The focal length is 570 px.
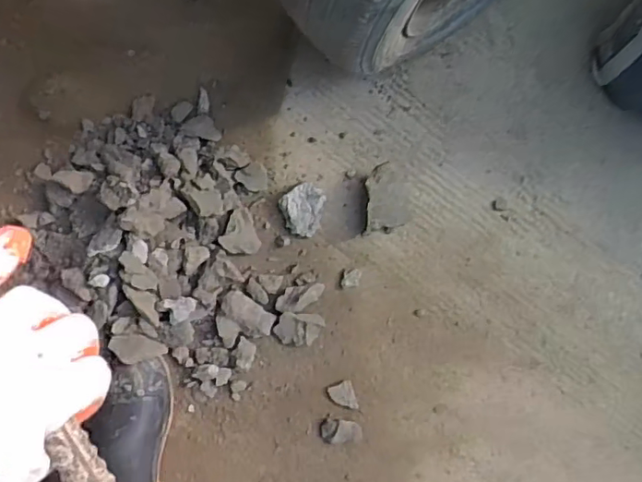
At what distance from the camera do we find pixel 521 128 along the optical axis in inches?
34.95

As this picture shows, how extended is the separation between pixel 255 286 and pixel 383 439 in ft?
1.00

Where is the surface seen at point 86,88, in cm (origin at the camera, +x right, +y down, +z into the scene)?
(-37.4, -24.3, 90.5)

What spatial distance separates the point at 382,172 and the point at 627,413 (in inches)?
19.93

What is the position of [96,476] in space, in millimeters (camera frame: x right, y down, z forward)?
(-133, 139, 335)

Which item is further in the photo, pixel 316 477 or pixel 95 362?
pixel 316 477

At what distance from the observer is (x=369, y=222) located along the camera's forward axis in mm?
842

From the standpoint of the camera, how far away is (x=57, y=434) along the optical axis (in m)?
0.33

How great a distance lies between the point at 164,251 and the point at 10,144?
317 millimetres

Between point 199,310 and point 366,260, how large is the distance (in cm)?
26.8

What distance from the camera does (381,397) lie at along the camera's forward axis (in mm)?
870

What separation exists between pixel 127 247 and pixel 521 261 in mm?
590

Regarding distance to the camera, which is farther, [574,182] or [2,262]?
[574,182]

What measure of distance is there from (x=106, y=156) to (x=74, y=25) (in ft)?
0.75

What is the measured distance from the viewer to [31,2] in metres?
0.91

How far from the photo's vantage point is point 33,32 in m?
0.91

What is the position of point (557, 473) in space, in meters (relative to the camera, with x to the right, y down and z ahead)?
(0.356, 0.349, 0.854)

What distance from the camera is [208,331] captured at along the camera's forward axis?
87.3 centimetres

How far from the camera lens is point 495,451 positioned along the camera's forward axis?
2.862ft

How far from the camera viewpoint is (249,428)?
0.87 meters
